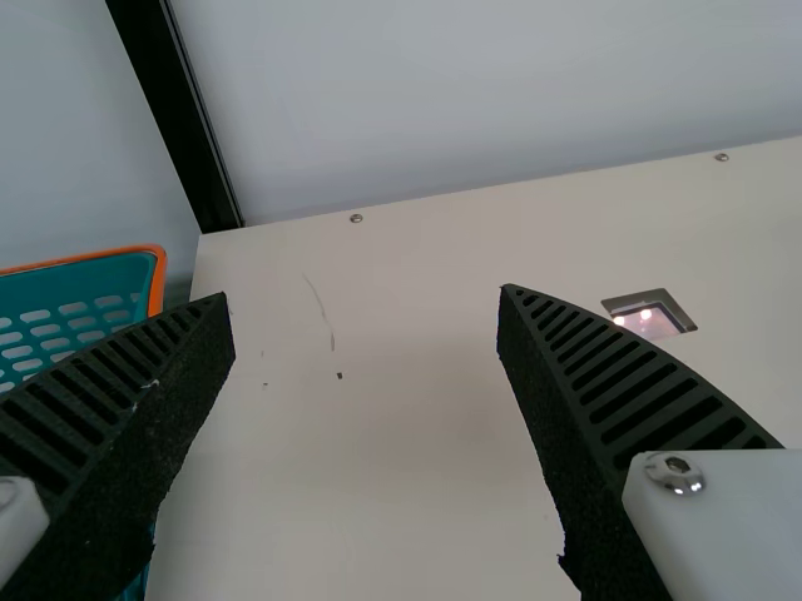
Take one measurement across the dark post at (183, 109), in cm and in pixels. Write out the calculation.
Actual size ~ 4.3 cm
Edges: (156, 121), (202, 101)
Apparent size = sqrt((202 - 156)**2 + (121 - 101)**2) = 50 px
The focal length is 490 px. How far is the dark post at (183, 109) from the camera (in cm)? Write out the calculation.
Depth = focal length * actual size / apparent size = 490 * 4.3 / 50 = 42.1 cm
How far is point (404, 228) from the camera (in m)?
0.483
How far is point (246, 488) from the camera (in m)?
0.319
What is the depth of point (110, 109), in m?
0.441
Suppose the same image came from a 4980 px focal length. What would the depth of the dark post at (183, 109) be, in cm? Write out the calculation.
Depth = focal length * actual size / apparent size = 4980 * 4.3 / 50 = 428.3 cm
